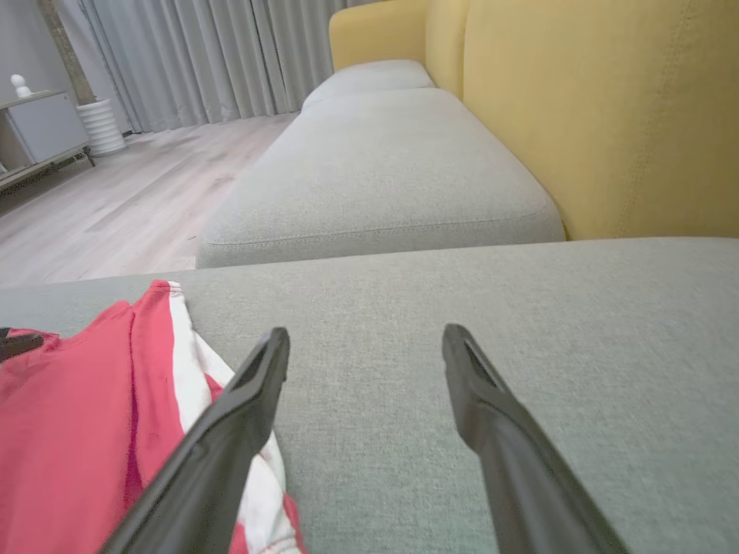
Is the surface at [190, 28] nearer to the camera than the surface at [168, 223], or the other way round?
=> surface at [168, 223]
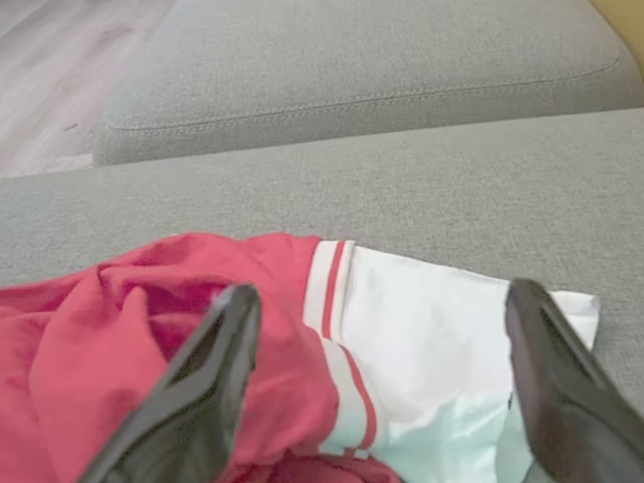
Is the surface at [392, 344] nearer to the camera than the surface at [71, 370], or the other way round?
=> surface at [71, 370]
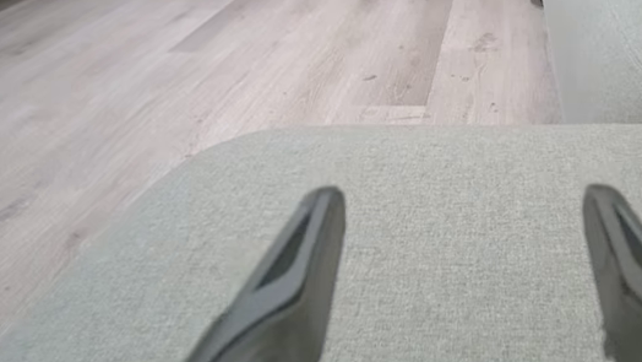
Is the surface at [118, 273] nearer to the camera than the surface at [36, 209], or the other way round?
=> surface at [118, 273]
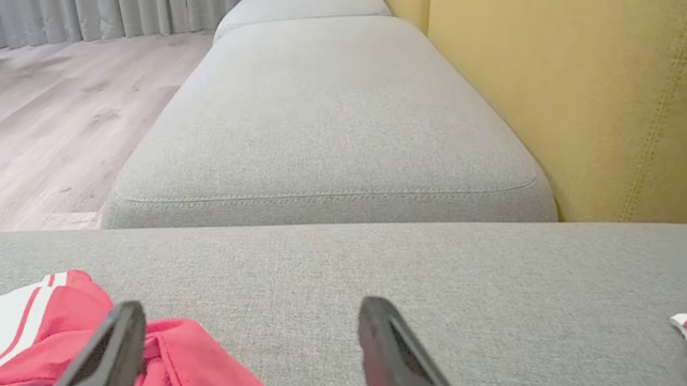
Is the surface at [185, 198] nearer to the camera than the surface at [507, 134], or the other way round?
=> surface at [185, 198]
